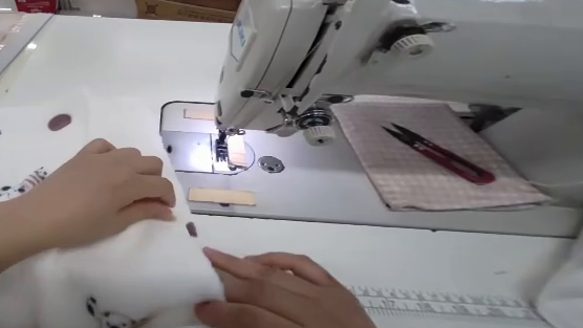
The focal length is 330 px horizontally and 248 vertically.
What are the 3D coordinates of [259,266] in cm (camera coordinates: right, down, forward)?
(-2.3, 9.0, 24.8)

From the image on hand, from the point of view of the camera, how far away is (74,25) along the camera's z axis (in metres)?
0.41

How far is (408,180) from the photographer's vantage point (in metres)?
0.40

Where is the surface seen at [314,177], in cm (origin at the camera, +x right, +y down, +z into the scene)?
(1.9, 1.7, 37.4)

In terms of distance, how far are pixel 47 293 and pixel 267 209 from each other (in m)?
0.20

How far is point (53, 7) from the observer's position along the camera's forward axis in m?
1.35

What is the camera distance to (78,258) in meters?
0.21

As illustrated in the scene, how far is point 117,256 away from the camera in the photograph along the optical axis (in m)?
0.23

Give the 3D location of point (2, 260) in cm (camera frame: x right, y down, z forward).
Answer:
(-15.9, 8.0, 15.6)

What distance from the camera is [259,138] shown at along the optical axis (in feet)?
1.25

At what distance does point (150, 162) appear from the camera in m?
0.25

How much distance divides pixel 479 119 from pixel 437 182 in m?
0.14

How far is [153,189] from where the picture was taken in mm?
238

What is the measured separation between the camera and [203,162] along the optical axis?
1.104 feet

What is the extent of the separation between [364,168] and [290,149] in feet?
0.24
